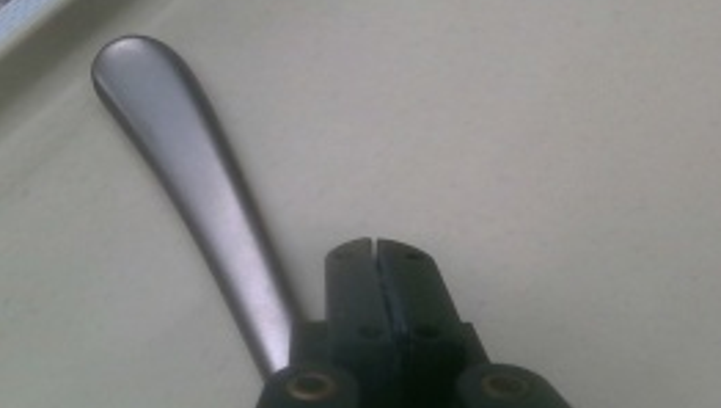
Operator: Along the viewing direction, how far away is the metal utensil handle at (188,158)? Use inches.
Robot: Approximately 4.6 inches.
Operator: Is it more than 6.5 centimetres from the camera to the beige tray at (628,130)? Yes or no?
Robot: yes
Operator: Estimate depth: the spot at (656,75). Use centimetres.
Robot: 13.3 centimetres.
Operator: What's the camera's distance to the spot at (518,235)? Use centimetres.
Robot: Roughly 12.0 centimetres.
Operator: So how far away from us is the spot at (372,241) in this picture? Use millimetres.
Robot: Close to 118 millimetres.
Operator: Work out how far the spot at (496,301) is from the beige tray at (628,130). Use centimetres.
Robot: The distance is about 4.6 centimetres.
